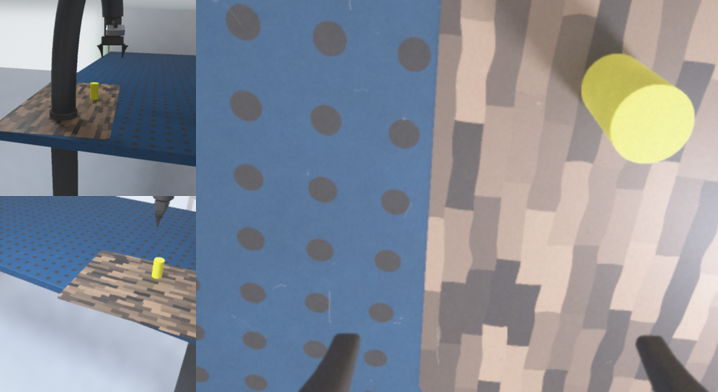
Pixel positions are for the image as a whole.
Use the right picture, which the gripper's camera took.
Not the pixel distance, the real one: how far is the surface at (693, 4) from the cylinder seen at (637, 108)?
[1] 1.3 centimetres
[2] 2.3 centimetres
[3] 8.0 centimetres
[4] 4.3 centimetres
[3]
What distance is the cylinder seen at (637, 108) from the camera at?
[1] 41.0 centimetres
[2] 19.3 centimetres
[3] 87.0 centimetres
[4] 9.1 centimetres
[2]
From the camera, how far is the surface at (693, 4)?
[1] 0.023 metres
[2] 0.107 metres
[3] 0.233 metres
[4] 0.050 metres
[3]
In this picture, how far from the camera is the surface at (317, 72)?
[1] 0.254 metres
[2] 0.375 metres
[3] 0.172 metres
[1]
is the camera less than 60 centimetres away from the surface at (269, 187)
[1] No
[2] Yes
[2]
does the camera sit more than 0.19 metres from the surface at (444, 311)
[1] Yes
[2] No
[1]
